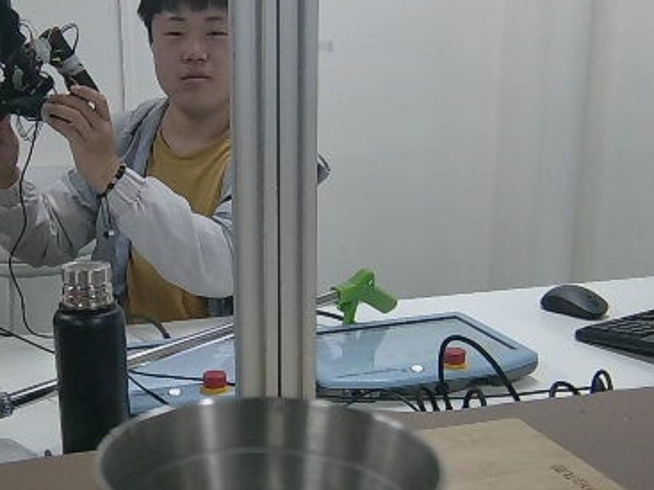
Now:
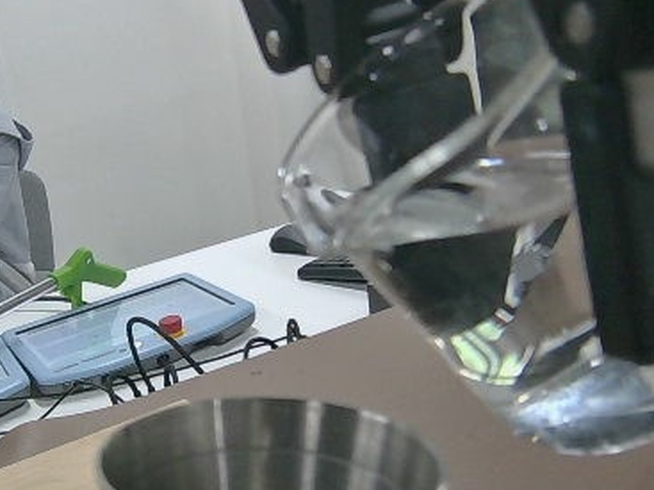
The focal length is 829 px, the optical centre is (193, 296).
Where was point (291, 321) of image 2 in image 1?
[601, 373]
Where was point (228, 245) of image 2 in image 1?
[495, 294]
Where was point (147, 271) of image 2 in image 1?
[416, 304]
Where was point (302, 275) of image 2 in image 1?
[579, 336]
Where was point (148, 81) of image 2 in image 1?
[407, 127]
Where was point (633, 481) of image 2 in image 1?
out of view
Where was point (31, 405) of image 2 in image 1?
hidden
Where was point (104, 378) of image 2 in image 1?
[383, 393]
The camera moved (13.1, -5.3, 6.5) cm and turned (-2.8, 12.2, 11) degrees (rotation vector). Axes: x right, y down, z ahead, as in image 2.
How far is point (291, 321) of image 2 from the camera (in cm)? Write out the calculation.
Same point in image 1: (601, 373)
Lens distortion: small
Without the rotation = (601, 373) rotated by (2.8, -12.2, -11) degrees = (403, 271)
Shift in x = 403 − 291 = 112 px
Pixels from centre = 403 − 193 = 210 px
Depth = (focal length × move right − pixels from centre × move ahead) ÷ shift = (829 × 13.1 − 210 × 6.5) ÷ 112 = (10859.9 − 1365) ÷ 112 = 9494.9 ÷ 112 = 84.8 cm
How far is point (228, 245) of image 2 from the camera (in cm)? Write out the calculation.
Same point in image 1: (495, 294)
Lens distortion: small
Without the rotation = (495, 294) rotated by (2.8, -12.2, -11) degrees = (299, 216)
Shift in x = 299 − 228 = 71 px
Pixels from centre = 299 − 193 = 106 px
Depth = (focal length × move right − pixels from centre × move ahead) ÷ shift = (829 × 13.1 − 106 × 6.5) ÷ 71 = (10859.9 − 689) ÷ 71 = 10170.9 ÷ 71 = 143.3 cm
